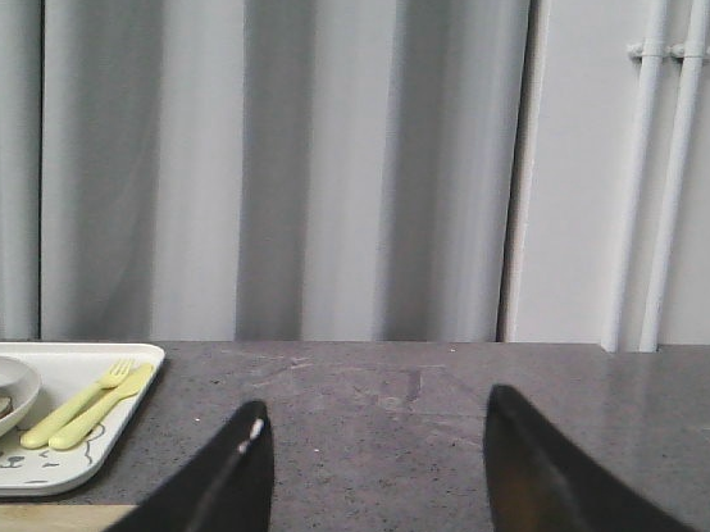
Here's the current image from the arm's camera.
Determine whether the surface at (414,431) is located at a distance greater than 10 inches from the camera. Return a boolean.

true

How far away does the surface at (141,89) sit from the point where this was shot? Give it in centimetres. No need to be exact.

74

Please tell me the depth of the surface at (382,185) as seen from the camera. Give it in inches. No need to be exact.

29

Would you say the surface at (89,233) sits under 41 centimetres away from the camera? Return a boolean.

false

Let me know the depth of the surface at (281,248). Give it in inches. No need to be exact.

31

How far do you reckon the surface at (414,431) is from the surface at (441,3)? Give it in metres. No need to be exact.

0.47

